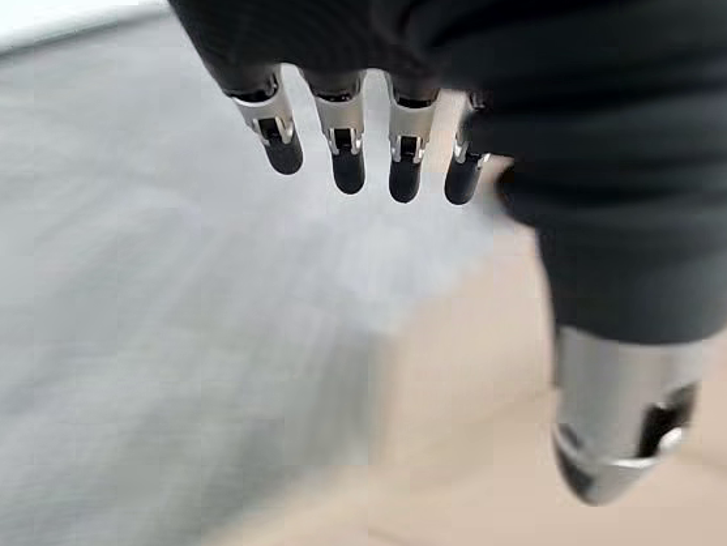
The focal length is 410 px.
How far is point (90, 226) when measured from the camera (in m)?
0.753

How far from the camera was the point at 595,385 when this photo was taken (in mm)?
98

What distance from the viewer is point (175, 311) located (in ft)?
2.434

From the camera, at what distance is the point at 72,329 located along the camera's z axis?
24.71 inches

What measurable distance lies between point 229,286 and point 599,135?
857 millimetres

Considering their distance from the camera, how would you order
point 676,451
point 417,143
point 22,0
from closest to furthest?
point 417,143 < point 676,451 < point 22,0

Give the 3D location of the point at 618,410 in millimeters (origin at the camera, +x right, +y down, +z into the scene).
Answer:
(65, 35, 100)

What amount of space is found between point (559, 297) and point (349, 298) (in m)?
0.985

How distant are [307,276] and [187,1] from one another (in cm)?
95.6

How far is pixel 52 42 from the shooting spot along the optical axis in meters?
0.985

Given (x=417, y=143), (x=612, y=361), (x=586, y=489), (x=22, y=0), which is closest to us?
(x=612, y=361)

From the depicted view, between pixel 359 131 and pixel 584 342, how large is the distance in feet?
0.402

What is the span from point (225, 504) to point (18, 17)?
0.980 metres

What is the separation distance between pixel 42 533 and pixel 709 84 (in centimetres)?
67.4

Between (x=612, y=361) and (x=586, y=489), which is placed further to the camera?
(x=586, y=489)

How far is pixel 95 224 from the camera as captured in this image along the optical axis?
0.760m

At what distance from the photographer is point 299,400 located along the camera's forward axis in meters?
0.768

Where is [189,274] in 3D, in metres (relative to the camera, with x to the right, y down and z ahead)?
(-0.338, 0.005, 0.810)

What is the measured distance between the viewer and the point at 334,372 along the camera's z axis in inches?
33.99

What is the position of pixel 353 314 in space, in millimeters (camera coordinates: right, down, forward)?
(-28, 104, 1021)

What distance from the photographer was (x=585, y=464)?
124mm

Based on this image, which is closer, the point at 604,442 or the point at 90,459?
the point at 604,442

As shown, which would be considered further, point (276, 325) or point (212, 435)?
point (276, 325)
